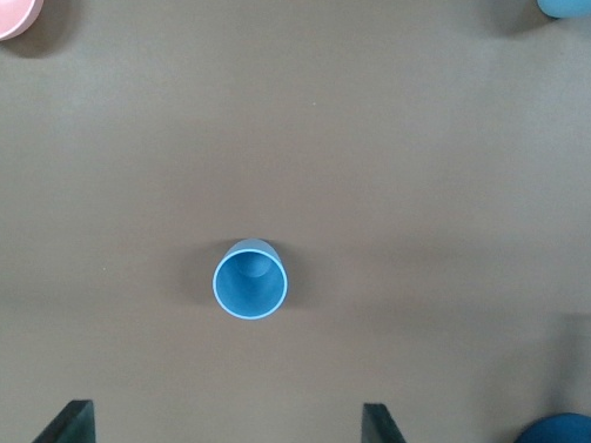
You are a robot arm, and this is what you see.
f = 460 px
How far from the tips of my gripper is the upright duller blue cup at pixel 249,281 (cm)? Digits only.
41.3
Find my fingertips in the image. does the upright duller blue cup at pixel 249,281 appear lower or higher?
higher
